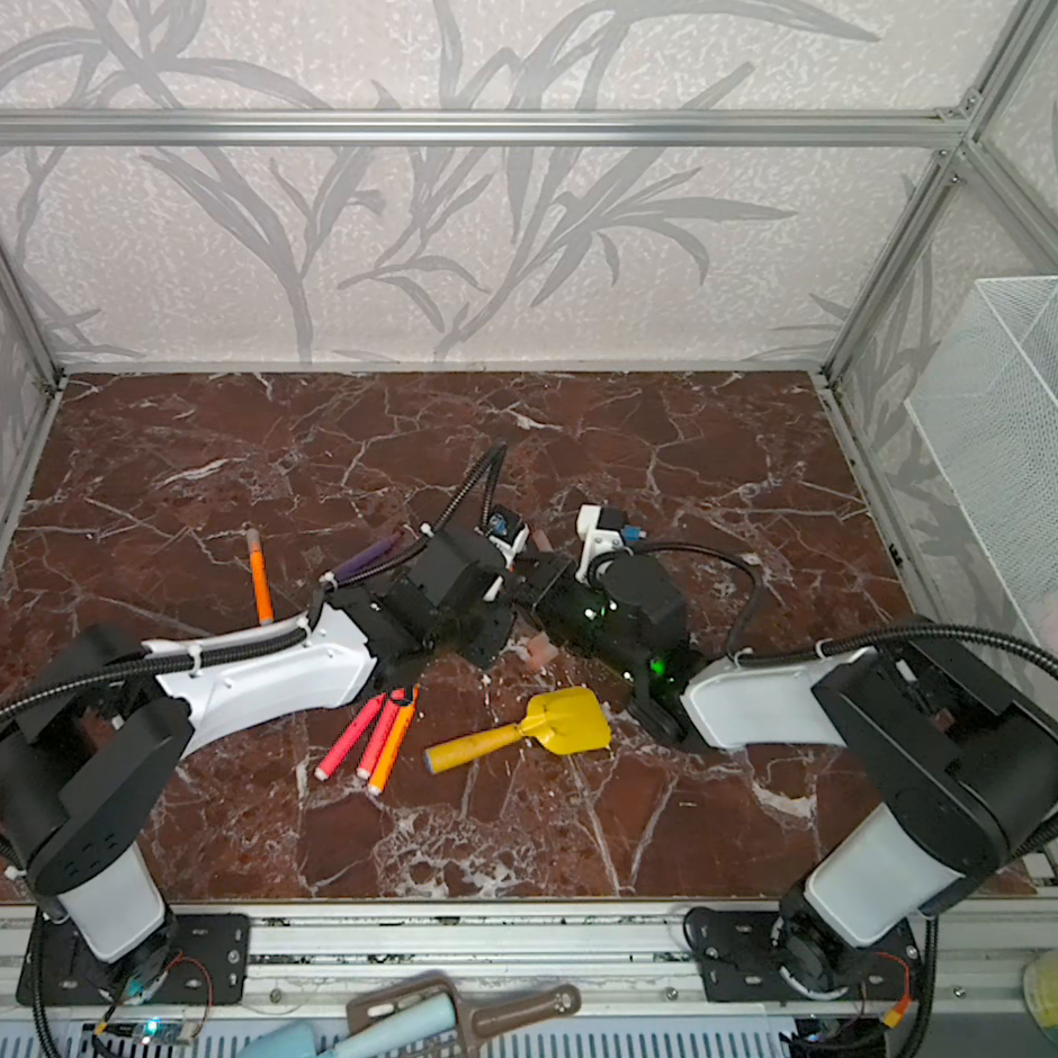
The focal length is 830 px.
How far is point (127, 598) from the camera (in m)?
0.997
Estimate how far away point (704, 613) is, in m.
0.985
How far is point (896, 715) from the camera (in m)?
0.485
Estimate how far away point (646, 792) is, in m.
0.852
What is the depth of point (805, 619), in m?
0.983
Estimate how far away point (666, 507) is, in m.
1.086
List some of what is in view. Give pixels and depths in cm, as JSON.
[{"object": "yellow toy shovel", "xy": [568, 720], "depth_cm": 89.0}, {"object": "small circuit board", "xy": [163, 1030], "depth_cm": 71.7}, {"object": "brown toy rake sieve", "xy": [375, 1003], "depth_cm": 72.9}]
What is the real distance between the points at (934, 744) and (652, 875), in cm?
41.6
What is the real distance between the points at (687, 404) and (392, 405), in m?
0.429
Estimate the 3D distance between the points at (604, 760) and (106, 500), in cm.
69.3
